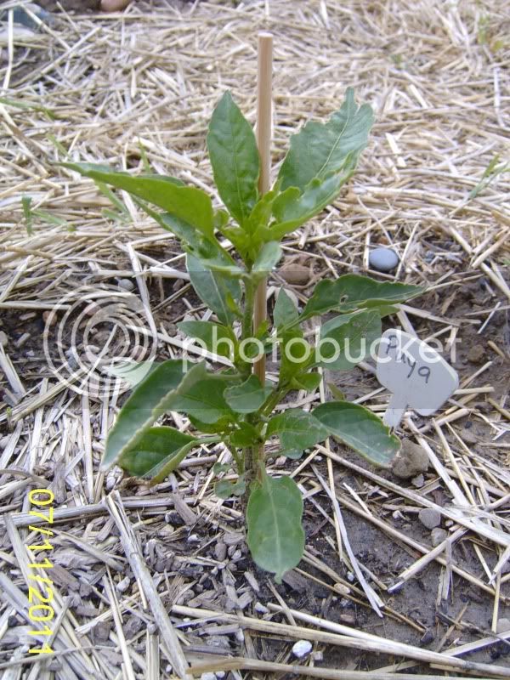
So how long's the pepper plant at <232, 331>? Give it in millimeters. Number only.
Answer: 253
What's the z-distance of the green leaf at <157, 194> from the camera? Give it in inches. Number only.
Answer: 16.6
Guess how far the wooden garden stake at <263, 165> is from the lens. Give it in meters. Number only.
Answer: 0.488
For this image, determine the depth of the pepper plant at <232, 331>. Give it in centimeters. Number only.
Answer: 50.0
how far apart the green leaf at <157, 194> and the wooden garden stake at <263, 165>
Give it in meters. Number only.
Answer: 0.086
